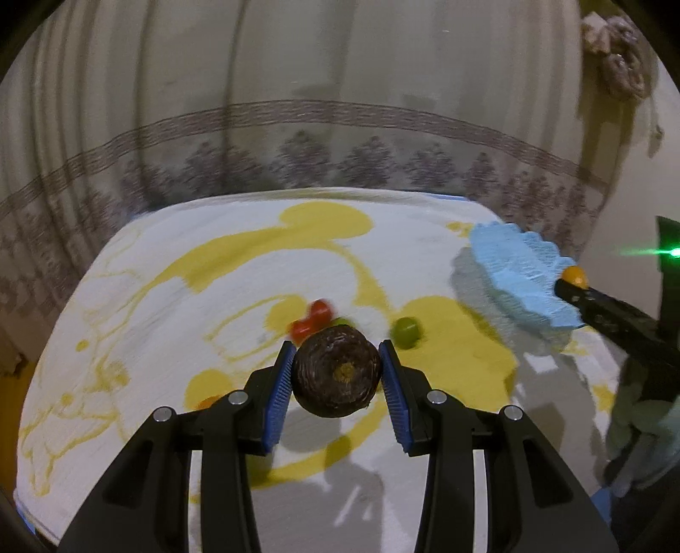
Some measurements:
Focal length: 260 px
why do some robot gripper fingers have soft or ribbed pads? They add friction and give a little, so the gripper can hold things securely without squeezing as hard.
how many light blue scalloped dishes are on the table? There is one light blue scalloped dish.
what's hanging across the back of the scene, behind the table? A patterned curtain
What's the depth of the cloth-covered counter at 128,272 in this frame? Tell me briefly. Approximately 287 mm.
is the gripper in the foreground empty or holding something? It is holding a dark, round, wrinkled object between its jaws.
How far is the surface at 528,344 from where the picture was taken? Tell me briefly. 246 mm or so.
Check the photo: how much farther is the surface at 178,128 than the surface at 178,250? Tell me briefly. That's about 64 mm.
